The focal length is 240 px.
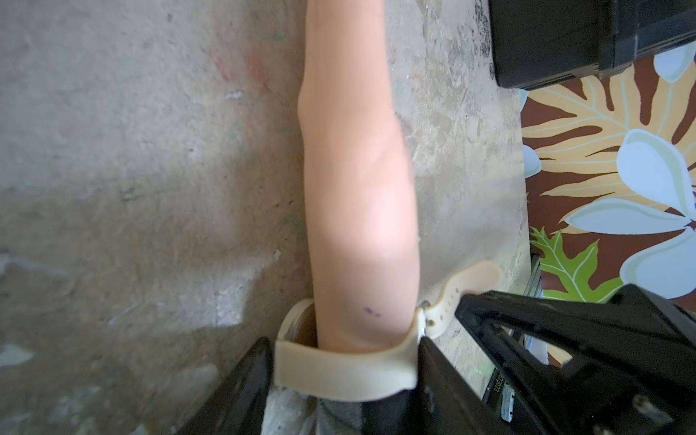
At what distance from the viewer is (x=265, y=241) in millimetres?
100

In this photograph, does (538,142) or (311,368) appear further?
(538,142)

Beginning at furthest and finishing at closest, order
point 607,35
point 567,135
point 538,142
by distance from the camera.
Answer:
point 538,142 > point 567,135 > point 607,35

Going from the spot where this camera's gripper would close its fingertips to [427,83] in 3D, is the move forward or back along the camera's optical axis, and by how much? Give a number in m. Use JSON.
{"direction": "forward", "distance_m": 0.097}

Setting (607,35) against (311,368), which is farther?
(607,35)

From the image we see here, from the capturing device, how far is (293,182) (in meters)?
0.109

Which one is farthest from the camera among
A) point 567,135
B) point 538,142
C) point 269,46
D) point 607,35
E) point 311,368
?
point 538,142

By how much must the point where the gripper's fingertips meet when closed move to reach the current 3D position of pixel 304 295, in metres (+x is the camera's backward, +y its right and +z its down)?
(-0.017, -0.019, -0.015)

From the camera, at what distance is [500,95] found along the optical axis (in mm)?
328

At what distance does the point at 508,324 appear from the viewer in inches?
4.61

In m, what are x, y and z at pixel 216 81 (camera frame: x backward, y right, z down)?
(-0.087, -0.046, -0.044)

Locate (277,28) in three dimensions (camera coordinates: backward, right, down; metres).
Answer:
(-0.103, -0.029, -0.074)

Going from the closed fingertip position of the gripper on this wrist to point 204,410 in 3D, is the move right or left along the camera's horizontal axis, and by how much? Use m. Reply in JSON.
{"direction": "left", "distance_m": 0.036}

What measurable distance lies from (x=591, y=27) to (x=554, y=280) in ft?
1.478

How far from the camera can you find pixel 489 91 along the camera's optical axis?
295 mm

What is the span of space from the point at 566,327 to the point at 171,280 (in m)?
0.156

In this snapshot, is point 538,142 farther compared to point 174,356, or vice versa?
point 538,142

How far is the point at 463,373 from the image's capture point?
0.243 metres

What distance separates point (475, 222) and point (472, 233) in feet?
0.045

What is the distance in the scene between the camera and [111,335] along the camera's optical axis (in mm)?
68

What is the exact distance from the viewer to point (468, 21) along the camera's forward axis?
0.824 feet

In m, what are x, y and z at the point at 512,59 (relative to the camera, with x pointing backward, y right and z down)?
(-0.290, 0.200, -0.173)

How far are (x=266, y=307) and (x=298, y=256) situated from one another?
24 millimetres

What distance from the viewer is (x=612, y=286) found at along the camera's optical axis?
44.8 cm

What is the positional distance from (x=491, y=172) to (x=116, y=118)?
0.338 metres

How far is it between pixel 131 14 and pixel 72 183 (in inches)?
1.93

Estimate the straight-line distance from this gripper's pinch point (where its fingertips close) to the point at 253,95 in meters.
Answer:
0.101
